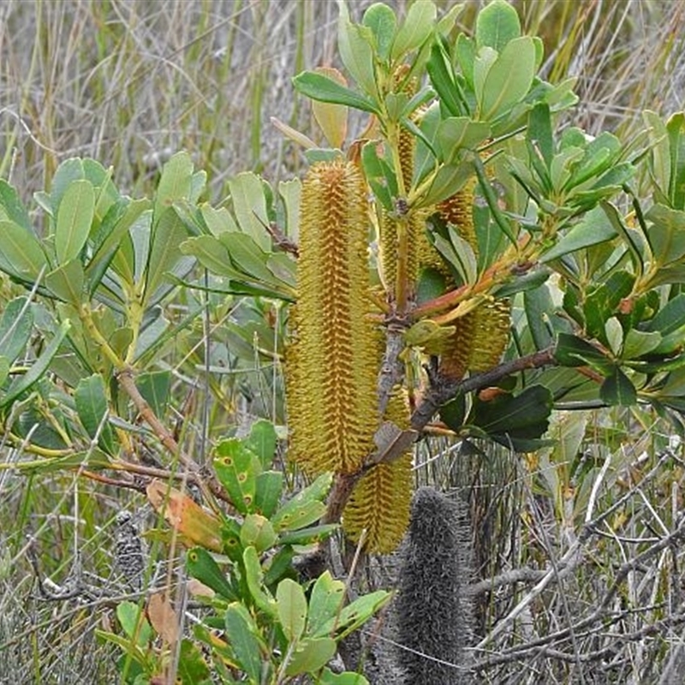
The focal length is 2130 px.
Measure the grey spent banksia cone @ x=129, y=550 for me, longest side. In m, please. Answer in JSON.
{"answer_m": 0.051}
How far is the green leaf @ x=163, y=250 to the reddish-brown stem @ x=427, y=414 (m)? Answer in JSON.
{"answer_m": 0.175}
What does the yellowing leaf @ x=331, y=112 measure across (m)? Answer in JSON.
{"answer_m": 0.020}
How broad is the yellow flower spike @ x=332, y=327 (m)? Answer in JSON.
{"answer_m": 0.044}
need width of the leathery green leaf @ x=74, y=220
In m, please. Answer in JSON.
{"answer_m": 0.019}
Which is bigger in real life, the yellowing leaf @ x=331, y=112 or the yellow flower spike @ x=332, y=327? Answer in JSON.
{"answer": "yellow flower spike"}
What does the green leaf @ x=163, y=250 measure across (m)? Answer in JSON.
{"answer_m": 0.018}
